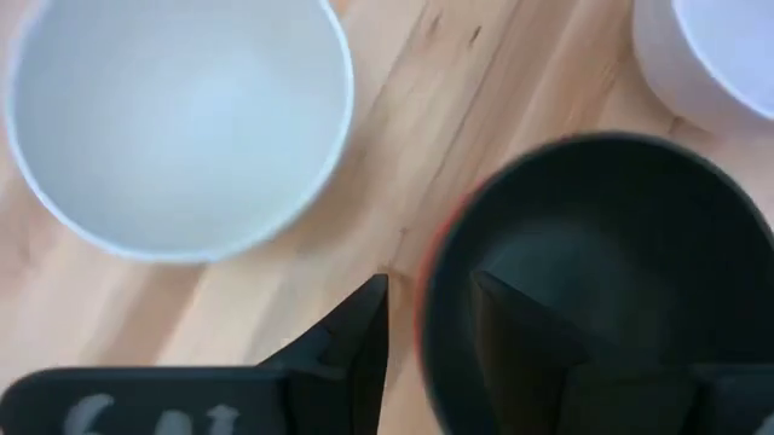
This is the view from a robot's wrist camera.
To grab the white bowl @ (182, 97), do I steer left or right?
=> Left
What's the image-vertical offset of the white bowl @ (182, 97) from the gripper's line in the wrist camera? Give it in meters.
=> 0.046 m up
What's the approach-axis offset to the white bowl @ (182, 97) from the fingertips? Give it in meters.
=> 0.155 m
